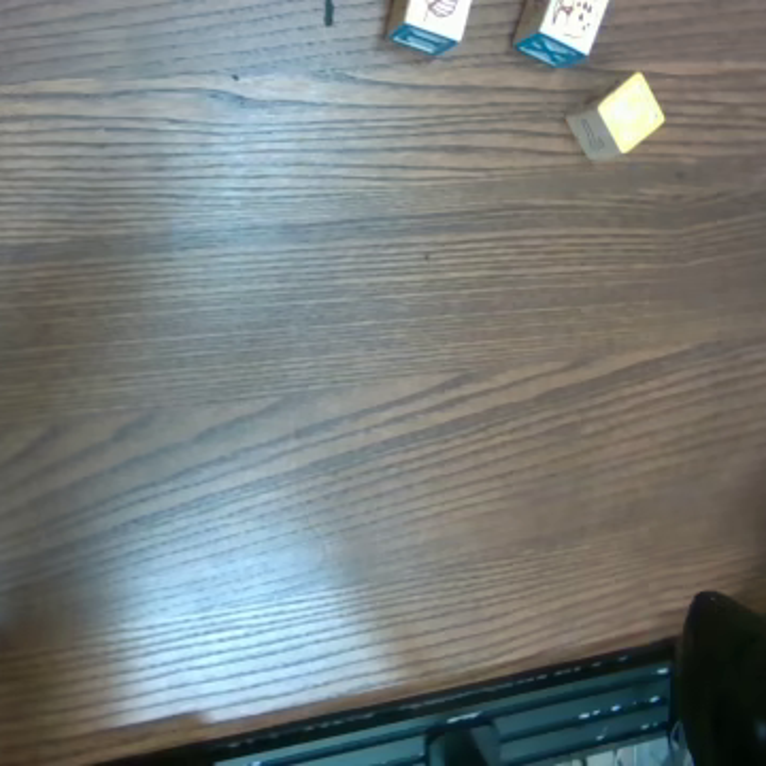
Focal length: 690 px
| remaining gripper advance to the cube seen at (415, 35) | 30 cm |
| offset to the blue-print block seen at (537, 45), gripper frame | Right: 12 cm, up: 7 cm and forward: 32 cm |
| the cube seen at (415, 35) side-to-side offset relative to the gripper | Right: 5 cm |
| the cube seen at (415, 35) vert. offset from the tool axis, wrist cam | Up: 8 cm |
